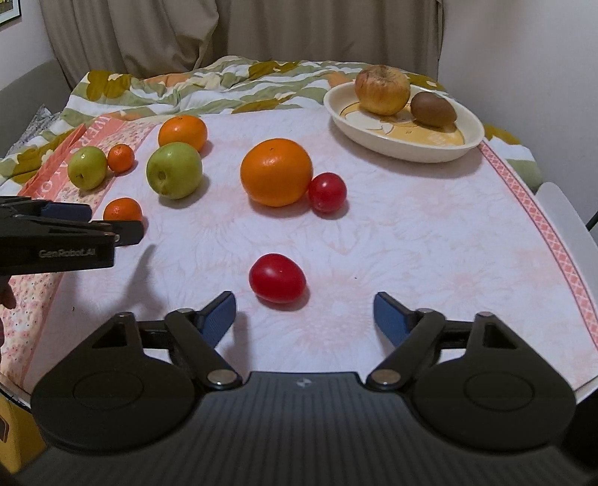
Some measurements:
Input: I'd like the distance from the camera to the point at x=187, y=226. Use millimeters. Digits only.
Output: 224
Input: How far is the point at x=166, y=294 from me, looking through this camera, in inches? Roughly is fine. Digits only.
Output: 7
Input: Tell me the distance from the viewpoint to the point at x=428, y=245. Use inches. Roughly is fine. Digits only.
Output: 8
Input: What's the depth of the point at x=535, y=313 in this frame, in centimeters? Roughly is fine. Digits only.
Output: 15
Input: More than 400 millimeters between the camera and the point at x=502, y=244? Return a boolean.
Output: False
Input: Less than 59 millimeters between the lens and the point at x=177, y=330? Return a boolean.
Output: False
